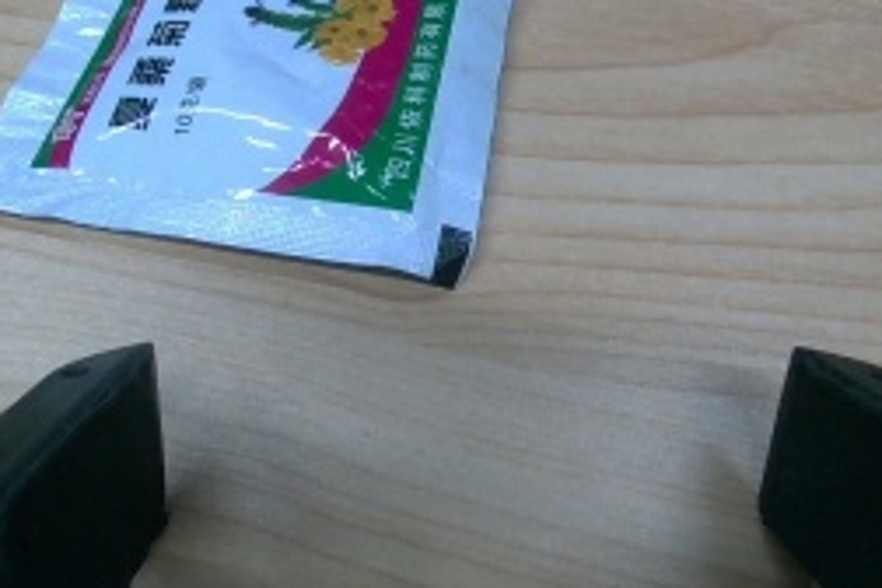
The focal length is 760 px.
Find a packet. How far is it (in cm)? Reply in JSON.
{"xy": [250, 96], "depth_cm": 12.7}
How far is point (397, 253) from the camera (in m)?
0.12
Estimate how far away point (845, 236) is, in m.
0.12
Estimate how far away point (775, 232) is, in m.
0.12
